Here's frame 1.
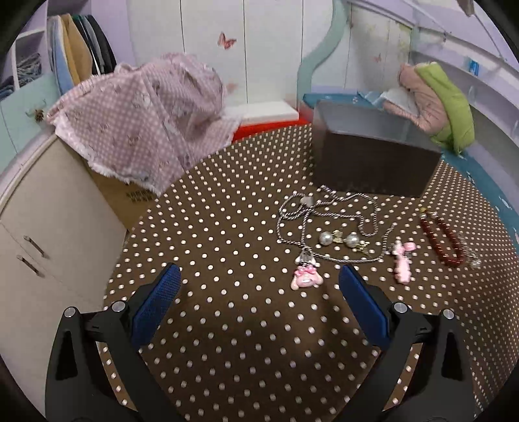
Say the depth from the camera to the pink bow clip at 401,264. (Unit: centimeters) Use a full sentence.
The picture puts the pink bow clip at 401,264 at a depth of 13.0 cm.
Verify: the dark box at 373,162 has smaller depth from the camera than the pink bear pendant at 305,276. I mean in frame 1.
No
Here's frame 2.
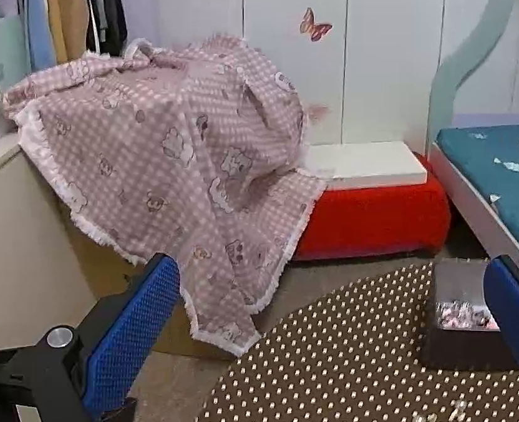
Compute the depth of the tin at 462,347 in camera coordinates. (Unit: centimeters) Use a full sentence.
Looking through the camera, the tin at 462,347 is about 29.5 cm away.
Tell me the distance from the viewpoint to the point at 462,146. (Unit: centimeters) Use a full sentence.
From where the picture was taken, the point at 462,146 is about 134.0 cm away.
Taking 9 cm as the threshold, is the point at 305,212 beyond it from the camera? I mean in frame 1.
Yes
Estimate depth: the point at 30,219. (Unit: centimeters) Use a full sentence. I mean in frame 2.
The z-distance from the camera to the point at 30,219 is 83.1 cm.
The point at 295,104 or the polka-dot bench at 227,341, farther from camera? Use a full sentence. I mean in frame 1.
Measured from the camera, the farther of the point at 295,104 and the polka-dot bench at 227,341 is the point at 295,104.
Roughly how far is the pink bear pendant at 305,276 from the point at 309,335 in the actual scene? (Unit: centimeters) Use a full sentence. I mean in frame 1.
The Euclidean distance from the pink bear pendant at 305,276 to the point at 309,335 measures 4.3 cm.
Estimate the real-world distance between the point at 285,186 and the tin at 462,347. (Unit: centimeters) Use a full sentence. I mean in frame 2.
Measured in 3D, the distance from the point at 285,186 to the tin at 462,347 is 104.6 cm.
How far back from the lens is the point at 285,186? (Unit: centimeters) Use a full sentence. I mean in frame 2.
Seen from the camera, the point at 285,186 lies at a depth of 131.5 cm.
